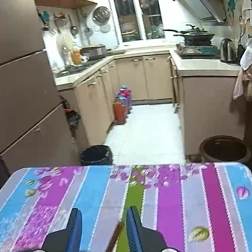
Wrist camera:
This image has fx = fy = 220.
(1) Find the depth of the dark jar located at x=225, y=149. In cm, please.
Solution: 150.7 centimeters
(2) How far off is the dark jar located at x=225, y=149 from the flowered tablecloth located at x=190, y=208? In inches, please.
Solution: 48.1 inches
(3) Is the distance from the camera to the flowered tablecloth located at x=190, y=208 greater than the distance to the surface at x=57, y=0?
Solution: No
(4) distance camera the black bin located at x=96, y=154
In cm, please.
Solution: 170.6 centimeters
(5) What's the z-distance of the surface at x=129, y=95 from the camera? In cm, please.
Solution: 295.1 centimeters
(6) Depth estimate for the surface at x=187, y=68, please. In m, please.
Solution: 1.485 meters
